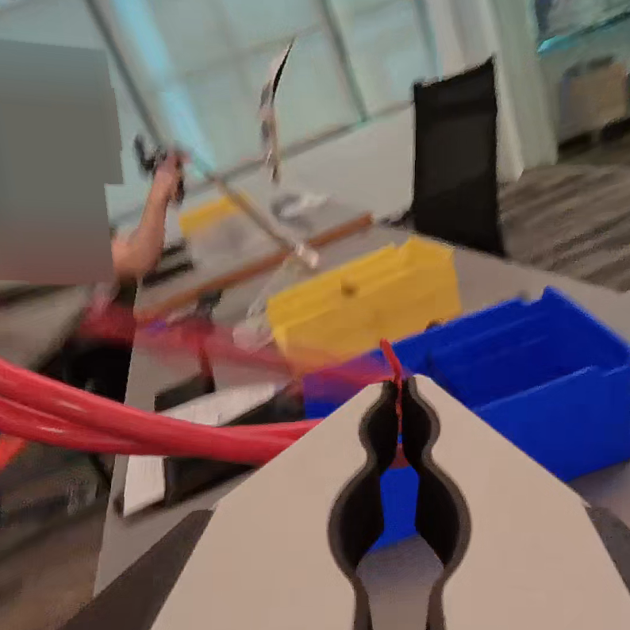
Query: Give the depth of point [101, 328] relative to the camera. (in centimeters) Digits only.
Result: 18
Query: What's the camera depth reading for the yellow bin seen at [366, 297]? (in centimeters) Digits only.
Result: 98
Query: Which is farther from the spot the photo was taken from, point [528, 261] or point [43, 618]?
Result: point [528, 261]
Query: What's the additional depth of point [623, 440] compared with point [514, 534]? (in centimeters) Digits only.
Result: 41
